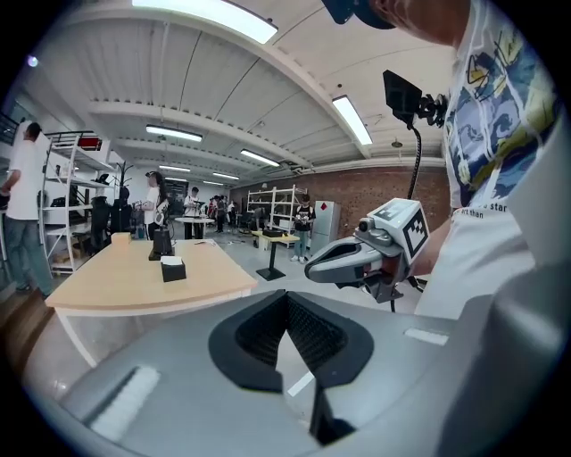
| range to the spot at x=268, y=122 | 2.32 metres. |
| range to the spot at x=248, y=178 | 5.70 metres. |
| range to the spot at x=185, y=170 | 4.39 metres. |
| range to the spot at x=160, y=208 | 1.60 metres. |
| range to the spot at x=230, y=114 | 2.04 metres. |
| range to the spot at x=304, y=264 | 2.99 metres. |
